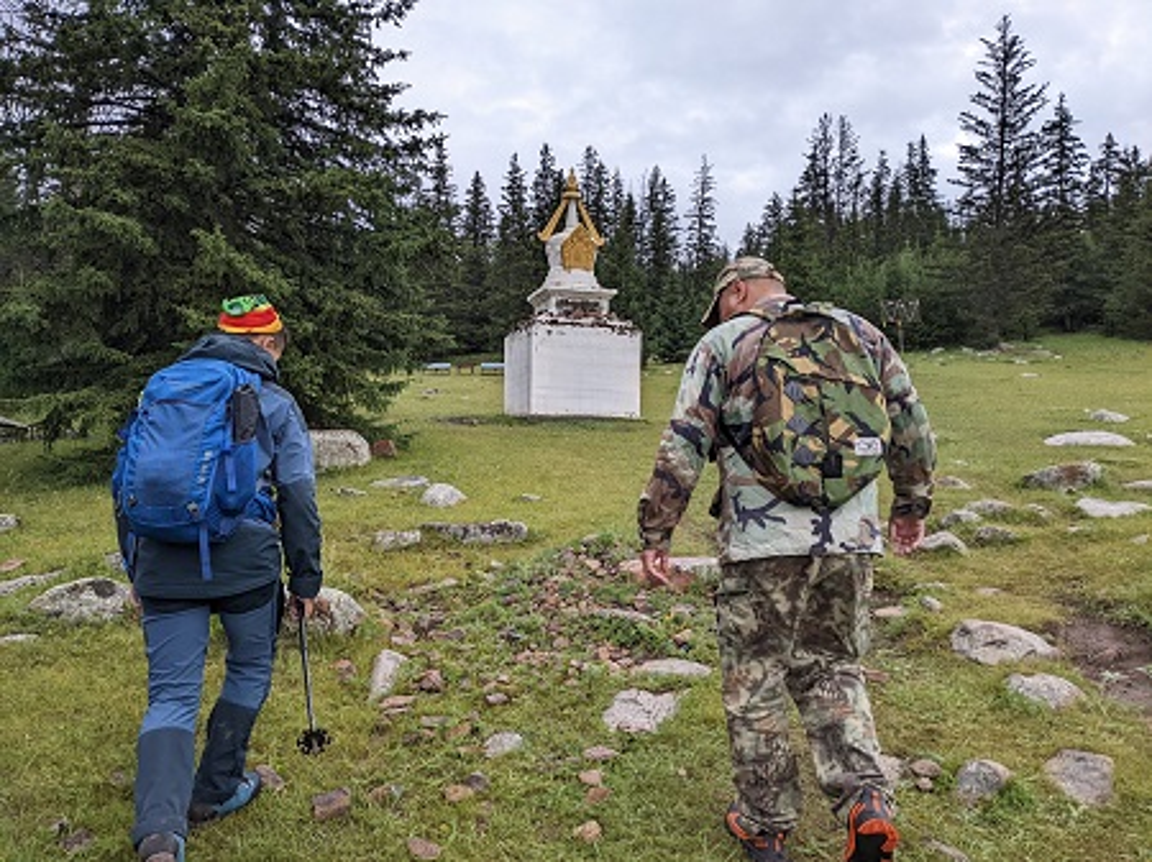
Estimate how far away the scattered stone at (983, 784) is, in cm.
355.3
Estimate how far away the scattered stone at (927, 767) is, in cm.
369.2
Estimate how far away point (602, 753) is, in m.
3.918
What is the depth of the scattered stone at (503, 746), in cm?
402.3
